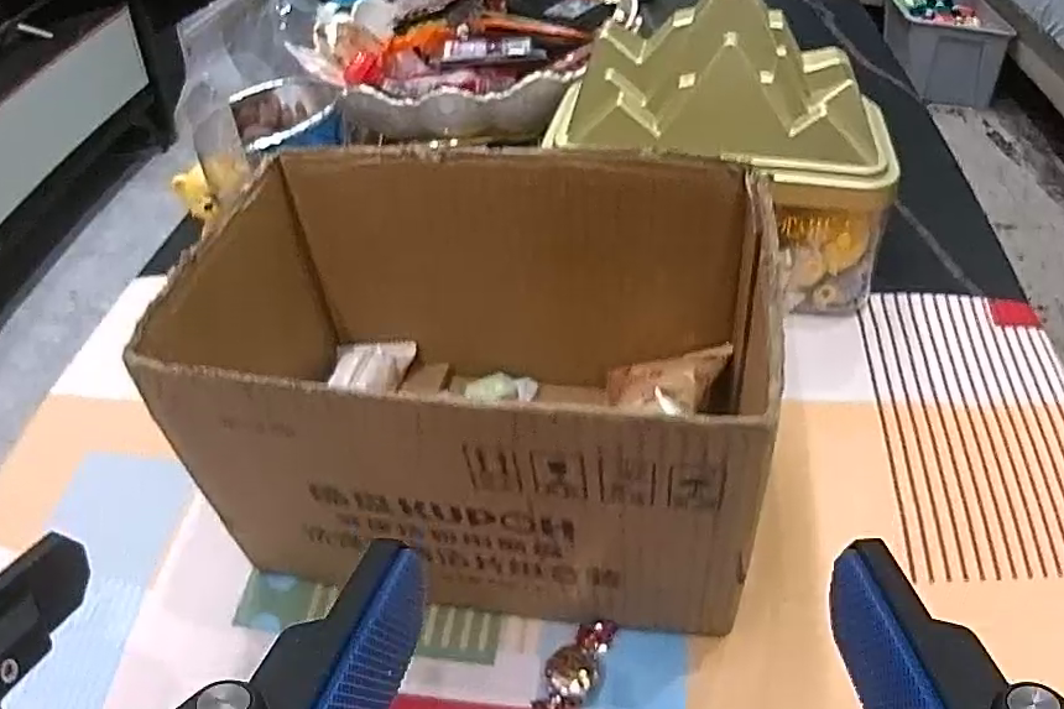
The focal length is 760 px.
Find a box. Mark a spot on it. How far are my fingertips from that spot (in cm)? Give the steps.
Where the fingertips would meet: at (633, 554), depth ~ 12.9 cm
Box: at (543, 265), depth ~ 37.4 cm
Ahead = object depth - fingertip depth = 37.4 - 12.9 = 24.5 cm
Right of the fingertips ~ -4.2 cm
Down from the fingertips ~ -7.5 cm
Total distance = sqrt(ahead**2 + right**2 + down**2) = sqrt(24.5**2 + (-4.2)**2 + (-7.5)**2) = 26.0 cm
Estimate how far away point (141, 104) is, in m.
1.50
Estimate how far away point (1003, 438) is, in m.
0.40
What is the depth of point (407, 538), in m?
0.29
